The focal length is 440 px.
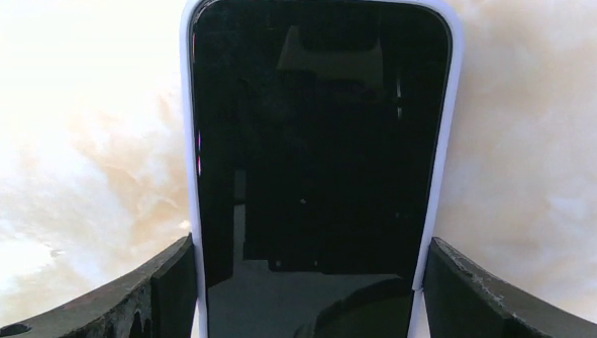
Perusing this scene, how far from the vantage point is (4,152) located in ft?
0.523

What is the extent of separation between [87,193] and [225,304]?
0.214 feet

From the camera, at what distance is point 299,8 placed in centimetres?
11.2

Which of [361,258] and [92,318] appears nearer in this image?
[92,318]

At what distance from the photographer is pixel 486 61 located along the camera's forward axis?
139 mm

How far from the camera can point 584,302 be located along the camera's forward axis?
155mm

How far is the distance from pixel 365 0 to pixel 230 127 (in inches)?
1.90

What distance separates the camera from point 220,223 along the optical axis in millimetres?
133

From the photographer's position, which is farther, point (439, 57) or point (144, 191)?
point (144, 191)

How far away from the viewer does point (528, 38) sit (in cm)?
13.6

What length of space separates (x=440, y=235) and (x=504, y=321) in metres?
0.075

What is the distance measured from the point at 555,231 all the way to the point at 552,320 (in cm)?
8.5

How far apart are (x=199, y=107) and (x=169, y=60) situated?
1.40 inches

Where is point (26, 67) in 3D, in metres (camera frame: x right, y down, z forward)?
(-0.090, -0.033, 0.152)

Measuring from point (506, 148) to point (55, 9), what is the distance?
0.155m

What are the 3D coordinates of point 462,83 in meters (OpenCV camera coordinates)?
(0.054, -0.028, 0.141)

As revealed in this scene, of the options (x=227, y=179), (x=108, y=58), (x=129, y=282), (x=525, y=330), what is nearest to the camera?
(x=525, y=330)

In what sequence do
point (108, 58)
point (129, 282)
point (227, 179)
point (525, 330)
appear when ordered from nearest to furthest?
point (525, 330)
point (129, 282)
point (227, 179)
point (108, 58)

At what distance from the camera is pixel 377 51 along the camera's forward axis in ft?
0.373

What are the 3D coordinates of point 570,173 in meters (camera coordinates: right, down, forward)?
(0.094, 0.002, 0.144)

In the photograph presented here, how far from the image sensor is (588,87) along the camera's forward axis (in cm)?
13.8

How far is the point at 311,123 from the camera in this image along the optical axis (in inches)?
4.75

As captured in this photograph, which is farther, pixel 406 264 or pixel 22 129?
pixel 22 129
